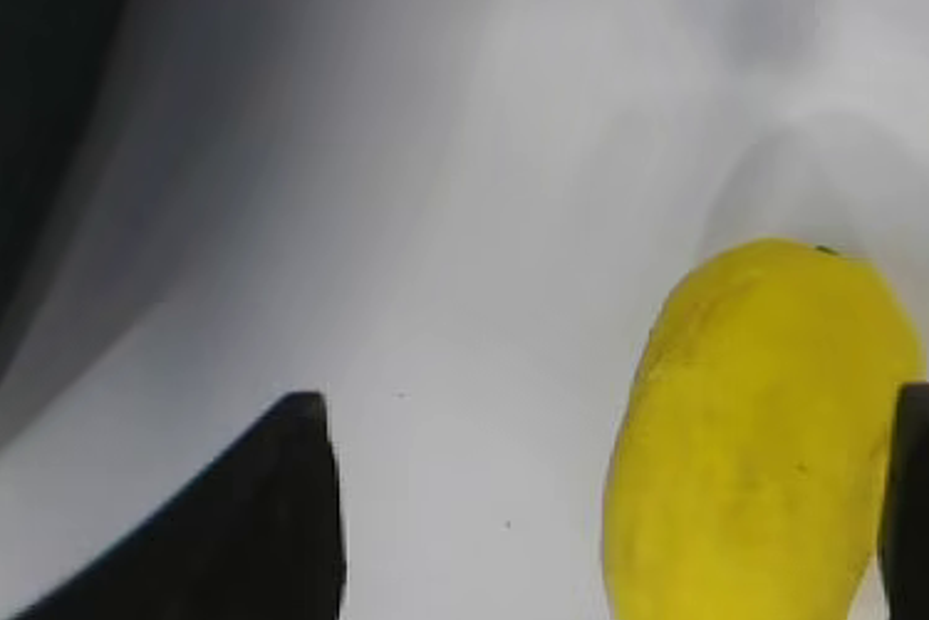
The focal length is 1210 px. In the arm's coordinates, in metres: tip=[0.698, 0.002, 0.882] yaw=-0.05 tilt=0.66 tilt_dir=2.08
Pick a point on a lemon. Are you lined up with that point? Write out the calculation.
Lemon: pixel (759, 462)
Where the gripper would land if lowered straight down: (742, 438)
Error right in the image ≈ 0.002 m
Error up in the image ≈ -0.003 m
Image right, in the arm's axes = (cos(yaw), sin(yaw)) = (cos(-0.05), sin(-0.05)) = (0.999, -0.050)
Image up, in the arm's axes = (-sin(yaw), cos(yaw)) = (0.050, 0.999)
Move = error right * image right + error up * image up = 0.002 * (0.999, -0.050) + (-0.003) * (0.050, 0.999) = (0.002, -0.003) m
Goal = tip + move = (0.698, 0.002) + (0.002, -0.003) = (0.700, -0.001) m
Distance to move = sqrt(0.002^2 + (-0.003)^2) = 0.004 m
Lined up (within 0.02 m)? 0.004 < 0.02, so yes
